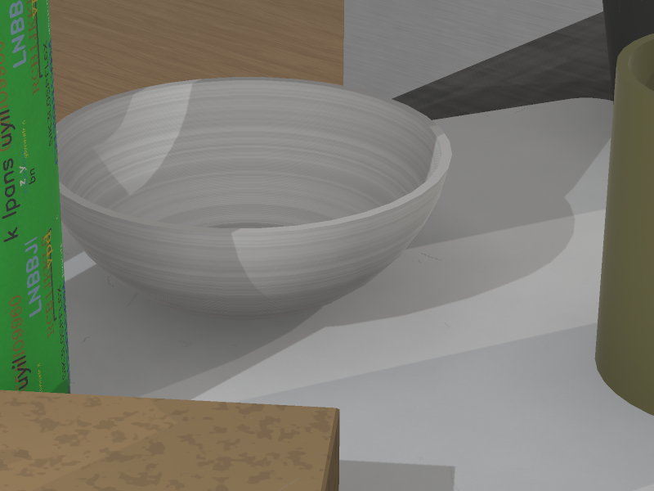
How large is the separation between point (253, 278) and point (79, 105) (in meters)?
2.734

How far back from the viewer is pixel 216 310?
538mm

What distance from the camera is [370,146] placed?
602 millimetres

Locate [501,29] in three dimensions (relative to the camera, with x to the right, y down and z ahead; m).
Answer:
(0.196, -0.243, 2.177)

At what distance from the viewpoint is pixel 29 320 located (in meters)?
0.459

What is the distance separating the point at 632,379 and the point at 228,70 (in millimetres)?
2896

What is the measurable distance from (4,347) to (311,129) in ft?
0.602

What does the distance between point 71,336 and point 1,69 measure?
0.440ft

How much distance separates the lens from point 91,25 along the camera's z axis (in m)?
3.595

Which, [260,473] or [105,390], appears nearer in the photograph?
[260,473]

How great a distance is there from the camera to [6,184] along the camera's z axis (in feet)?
1.445

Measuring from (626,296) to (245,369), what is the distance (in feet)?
0.346

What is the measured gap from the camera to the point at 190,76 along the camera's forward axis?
10.986 feet

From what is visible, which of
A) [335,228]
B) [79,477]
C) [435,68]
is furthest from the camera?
[435,68]

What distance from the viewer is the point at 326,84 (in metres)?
0.611

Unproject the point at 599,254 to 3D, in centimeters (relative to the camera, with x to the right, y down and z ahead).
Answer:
(8.4, 0.3, 59.9)

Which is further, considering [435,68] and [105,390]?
[435,68]

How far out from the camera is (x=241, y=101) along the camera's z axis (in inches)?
24.24

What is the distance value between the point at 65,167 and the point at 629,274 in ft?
0.573

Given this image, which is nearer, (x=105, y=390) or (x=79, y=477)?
(x=79, y=477)

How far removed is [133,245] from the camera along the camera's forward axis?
520 mm

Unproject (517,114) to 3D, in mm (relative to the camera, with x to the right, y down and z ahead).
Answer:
(70, -48, 709)

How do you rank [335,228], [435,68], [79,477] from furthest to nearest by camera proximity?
[435,68], [335,228], [79,477]
